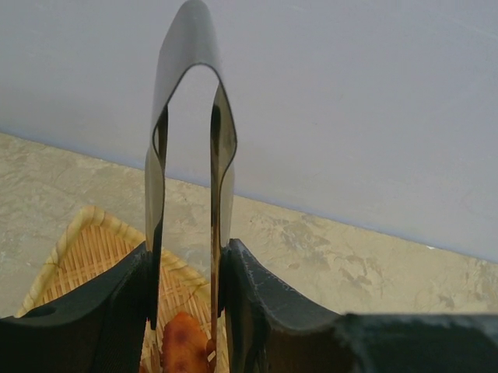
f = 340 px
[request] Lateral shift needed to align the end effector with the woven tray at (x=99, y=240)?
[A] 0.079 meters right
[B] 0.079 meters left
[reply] [B]
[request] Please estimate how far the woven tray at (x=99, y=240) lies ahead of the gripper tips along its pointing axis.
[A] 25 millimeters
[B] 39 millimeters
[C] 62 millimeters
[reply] [C]
